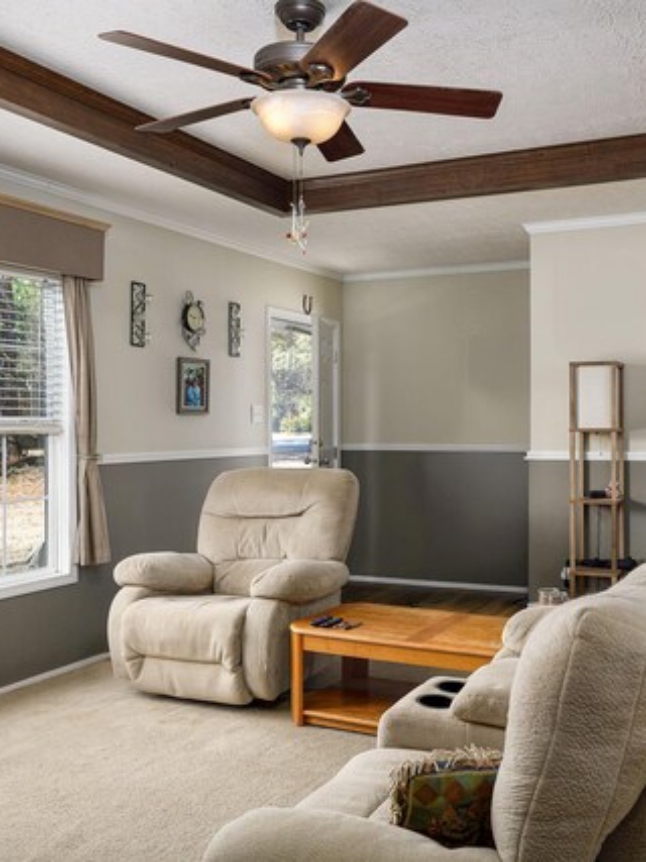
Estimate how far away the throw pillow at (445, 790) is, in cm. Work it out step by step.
Edges: (389, 795), (492, 795)
Physical span ≈ 17.6 cm
Span in pixels = 492 − 389 = 103 px
Focal length ≈ 900 px
Depth = focal length × physical span / span in pixels = 900 × 17.6 / 103 = 153.8 cm
